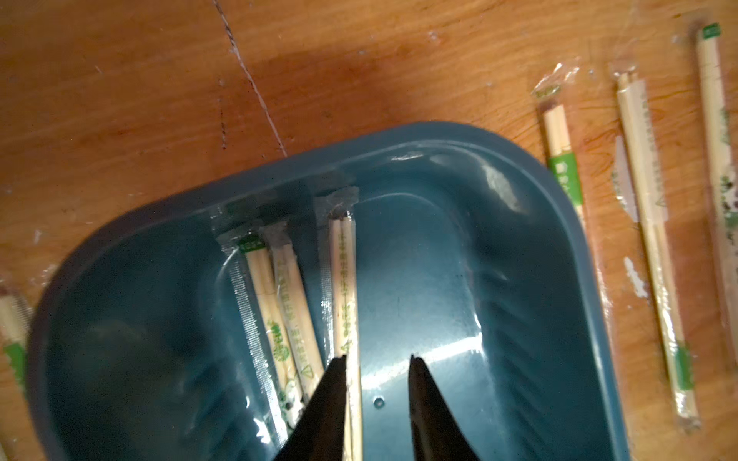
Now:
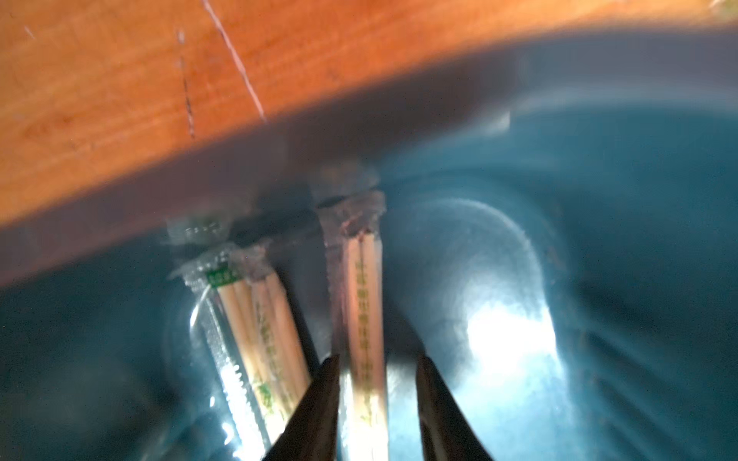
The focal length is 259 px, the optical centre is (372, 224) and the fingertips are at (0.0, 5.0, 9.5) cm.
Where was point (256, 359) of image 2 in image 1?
[272, 306]
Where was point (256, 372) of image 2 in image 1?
[270, 316]
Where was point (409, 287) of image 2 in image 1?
[374, 251]
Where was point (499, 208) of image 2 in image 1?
[430, 199]
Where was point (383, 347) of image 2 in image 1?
[356, 293]
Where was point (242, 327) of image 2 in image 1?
[262, 282]
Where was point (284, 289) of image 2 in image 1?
[295, 254]
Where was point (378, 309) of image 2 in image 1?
[353, 267]
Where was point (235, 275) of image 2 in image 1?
[259, 244]
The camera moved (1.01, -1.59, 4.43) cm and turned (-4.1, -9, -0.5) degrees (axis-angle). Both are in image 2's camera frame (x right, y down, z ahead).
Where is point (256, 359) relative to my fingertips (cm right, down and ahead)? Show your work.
In image 1: (272, 306)
Lens distortion: small
Corrected for the turn = (272, 306) rotated by (4.1, 9, 0.5) degrees = (317, 282)
Shift in y = 282 - 359 = -77 px
Pixels from centre = 282 - 224 = 58 px
Depth = (focal length × move down - pixels from centre × move ahead) / shift = (259 × (-1.59) - 58 × 4.43) / (-77) = (-411.81 - 256.94) / (-77) = -668.75 / (-77) = 8.7 cm
Right of the camera ≈ -3.9 cm
Down from the camera ≈ 4.3 cm
From the fingertips = (right, down, depth) - fingertips = (-3.9, 4.3, 8.7) - (0.0, 5.0, 9.5) = (-3.9, -0.7, -0.8) cm
Is that point where the fingertips would close? maybe
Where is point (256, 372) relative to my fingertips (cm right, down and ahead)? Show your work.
In image 1: (270, 316)
Lens distortion: small
Corrected for the turn = (270, 316) rotated by (4.1, 9, 0.5) degrees = (316, 291)
Shift in y = 291 - 372 = -81 px
Pixels from centre = 291 - 224 = 67 px
Depth = (focal length × move down - pixels from centre × move ahead) / shift = (259 × (-1.59) - 67 × 4.43) / (-81) = (-411.81 - 296.81) / (-81) = -708.62 / (-81) = 8.7 cm
Right of the camera ≈ -3.9 cm
Down from the camera ≈ 4.7 cm
From the fingertips = (right, down, depth) - fingertips = (-3.9, 4.7, 8.7) - (0.0, 5.0, 9.5) = (-3.9, -0.3, -0.8) cm
Is that point where the fingertips would close? maybe
